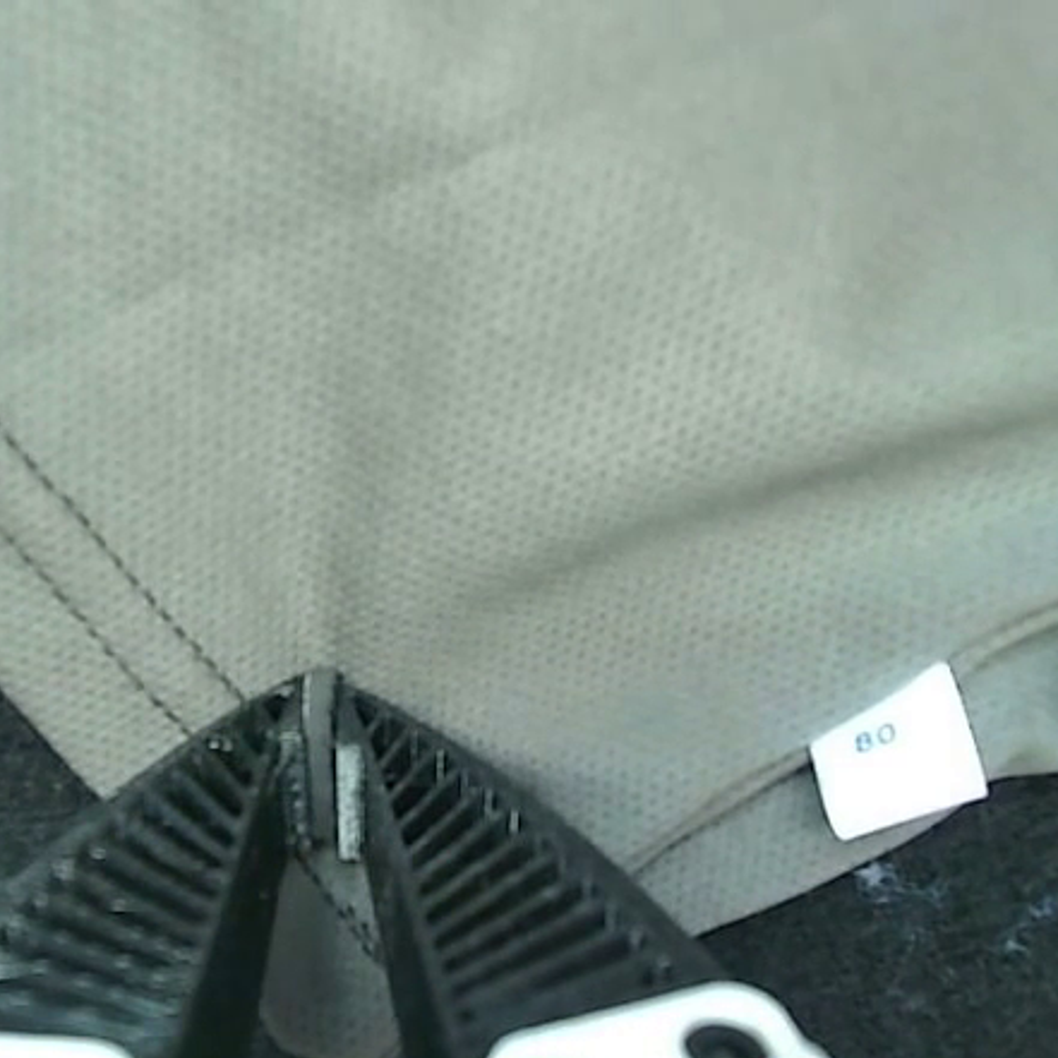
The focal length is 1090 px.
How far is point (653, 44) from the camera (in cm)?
13.3
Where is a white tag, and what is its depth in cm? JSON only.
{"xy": [896, 766], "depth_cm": 15.2}
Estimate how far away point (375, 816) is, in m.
0.129
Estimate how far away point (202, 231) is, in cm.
13.8
